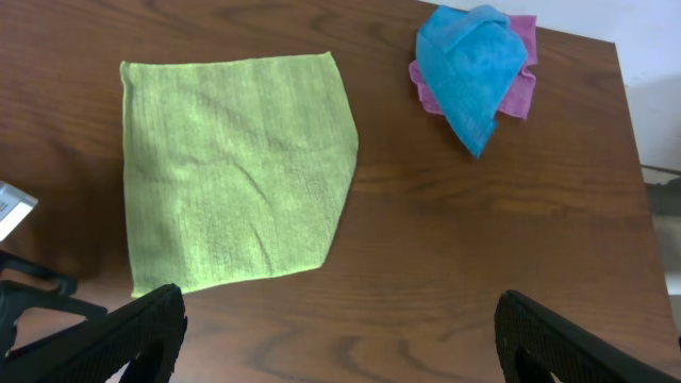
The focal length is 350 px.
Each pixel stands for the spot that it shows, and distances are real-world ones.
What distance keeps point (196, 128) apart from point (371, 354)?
0.356 meters

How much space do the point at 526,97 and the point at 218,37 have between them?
0.480 meters

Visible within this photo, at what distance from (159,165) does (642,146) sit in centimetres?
120.8

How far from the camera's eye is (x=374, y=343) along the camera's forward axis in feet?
1.338

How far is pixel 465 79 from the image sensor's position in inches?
19.75

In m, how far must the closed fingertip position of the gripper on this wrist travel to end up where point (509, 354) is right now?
0.045

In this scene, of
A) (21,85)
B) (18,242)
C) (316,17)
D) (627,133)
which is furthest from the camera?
(627,133)

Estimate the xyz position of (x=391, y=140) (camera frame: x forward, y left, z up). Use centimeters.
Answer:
(49.0, -7.6, 7.0)

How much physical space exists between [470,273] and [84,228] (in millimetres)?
474

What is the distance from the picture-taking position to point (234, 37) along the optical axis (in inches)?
19.58

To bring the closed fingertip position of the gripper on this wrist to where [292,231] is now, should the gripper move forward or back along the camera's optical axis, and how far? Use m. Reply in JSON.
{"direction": "forward", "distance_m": 0.332}

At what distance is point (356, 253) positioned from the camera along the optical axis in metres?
0.435

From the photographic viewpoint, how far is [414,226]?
0.459 meters

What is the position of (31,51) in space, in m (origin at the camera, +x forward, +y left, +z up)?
(0.443, 0.396, 0.179)

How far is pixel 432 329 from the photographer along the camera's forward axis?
0.424 meters

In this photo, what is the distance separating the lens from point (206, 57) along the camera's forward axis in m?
0.481

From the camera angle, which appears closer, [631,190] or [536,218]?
[536,218]

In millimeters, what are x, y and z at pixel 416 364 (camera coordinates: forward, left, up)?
(409, -94, -208)

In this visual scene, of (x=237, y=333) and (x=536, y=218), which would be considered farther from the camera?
(x=536, y=218)

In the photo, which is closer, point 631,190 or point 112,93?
point 112,93

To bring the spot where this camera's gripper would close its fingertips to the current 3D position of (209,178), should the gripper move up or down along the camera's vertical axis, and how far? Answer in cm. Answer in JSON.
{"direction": "up", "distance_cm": 5.0}

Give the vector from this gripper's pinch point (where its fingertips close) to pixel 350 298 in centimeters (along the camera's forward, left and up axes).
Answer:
(32.4, -1.6, -9.7)

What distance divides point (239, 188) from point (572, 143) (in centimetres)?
51.5

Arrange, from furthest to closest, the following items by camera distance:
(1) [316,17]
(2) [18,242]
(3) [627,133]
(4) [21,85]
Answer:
(3) [627,133], (1) [316,17], (4) [21,85], (2) [18,242]

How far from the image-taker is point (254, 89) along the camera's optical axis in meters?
0.478

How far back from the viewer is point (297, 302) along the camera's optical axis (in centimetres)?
40.7

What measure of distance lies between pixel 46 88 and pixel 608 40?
2.977 ft
